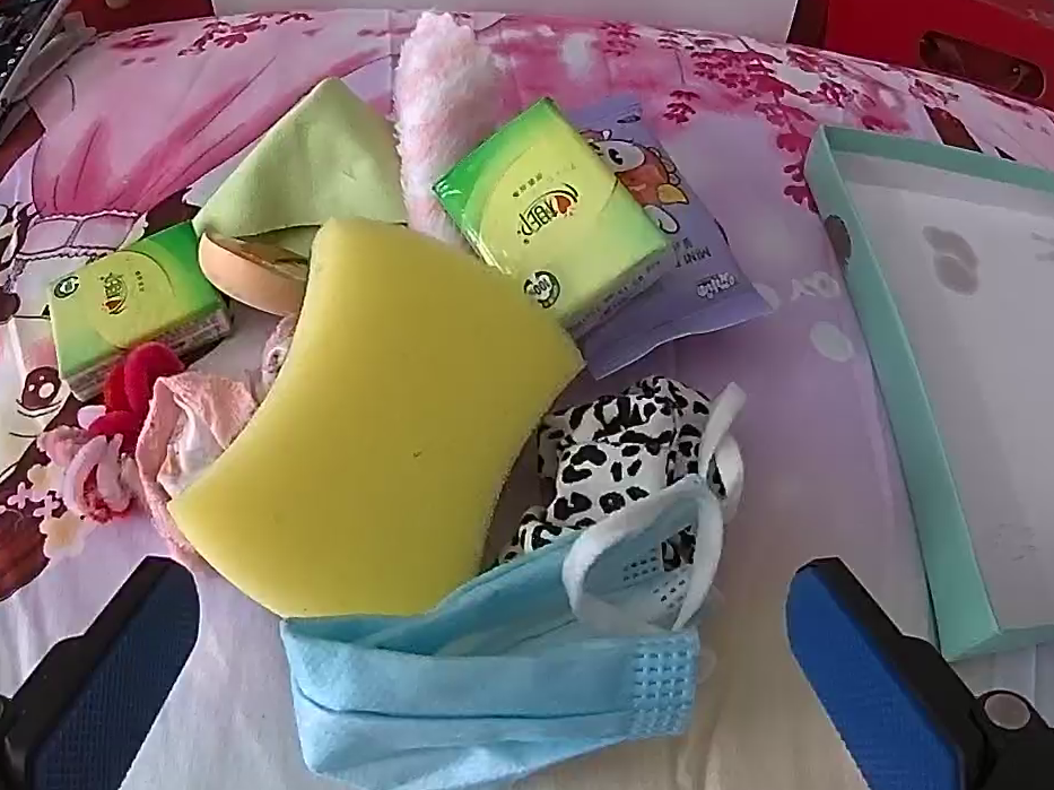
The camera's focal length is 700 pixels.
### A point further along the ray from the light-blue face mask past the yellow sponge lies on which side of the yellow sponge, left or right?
left

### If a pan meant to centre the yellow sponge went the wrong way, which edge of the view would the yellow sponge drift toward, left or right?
left

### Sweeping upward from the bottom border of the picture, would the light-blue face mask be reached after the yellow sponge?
no

